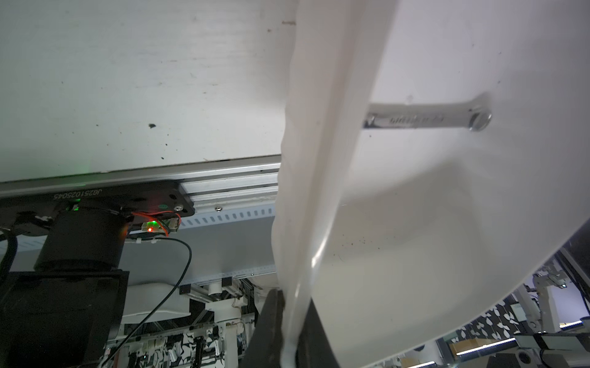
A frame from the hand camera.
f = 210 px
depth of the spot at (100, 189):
22.2 centimeters
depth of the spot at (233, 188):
26.5 centimeters
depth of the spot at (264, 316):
7.6 centimeters
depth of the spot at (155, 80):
14.3 centimeters
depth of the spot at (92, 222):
22.0 centimeters
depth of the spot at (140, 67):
13.6 centimeters
